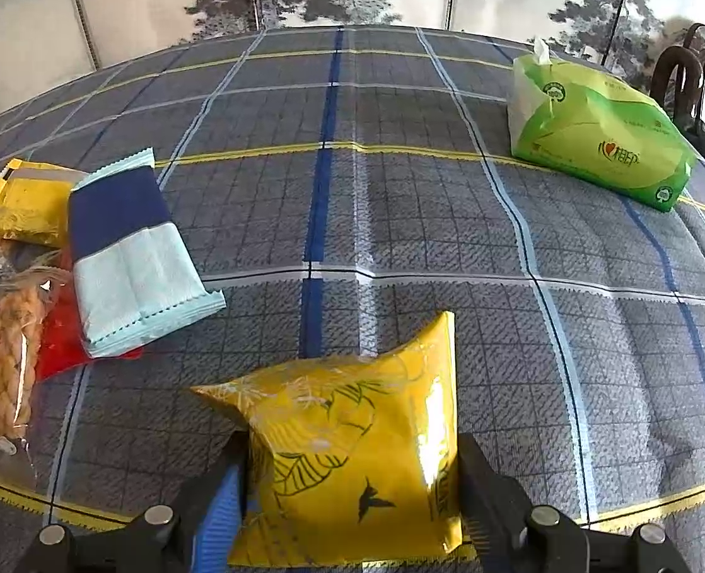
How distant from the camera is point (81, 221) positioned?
0.16 meters

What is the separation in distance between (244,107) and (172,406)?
241 millimetres

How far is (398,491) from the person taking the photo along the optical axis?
8.6 centimetres

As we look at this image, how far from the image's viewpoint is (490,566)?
0.216 feet

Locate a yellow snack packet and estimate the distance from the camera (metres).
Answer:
[359, 455], 0.089 metres

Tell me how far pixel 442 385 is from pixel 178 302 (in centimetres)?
9.9

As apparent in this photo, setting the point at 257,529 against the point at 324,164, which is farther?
the point at 324,164

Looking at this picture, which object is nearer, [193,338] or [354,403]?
[354,403]

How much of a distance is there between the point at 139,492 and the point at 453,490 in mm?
108

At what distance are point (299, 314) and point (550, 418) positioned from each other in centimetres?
10.8

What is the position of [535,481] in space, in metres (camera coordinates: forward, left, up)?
(0.113, -0.065, -0.067)

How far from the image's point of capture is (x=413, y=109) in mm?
273

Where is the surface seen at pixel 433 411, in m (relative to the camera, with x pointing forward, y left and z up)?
(0.095, -0.021, -0.032)

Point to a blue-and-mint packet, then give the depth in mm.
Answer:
[132,260], 143 mm

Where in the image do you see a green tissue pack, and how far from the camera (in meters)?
(598, 133), 0.195 meters

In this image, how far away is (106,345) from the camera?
12.5 centimetres

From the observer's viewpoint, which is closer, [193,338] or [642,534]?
[642,534]

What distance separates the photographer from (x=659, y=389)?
5.22 inches

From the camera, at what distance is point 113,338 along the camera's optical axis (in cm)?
12.6

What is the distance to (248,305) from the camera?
0.522 feet
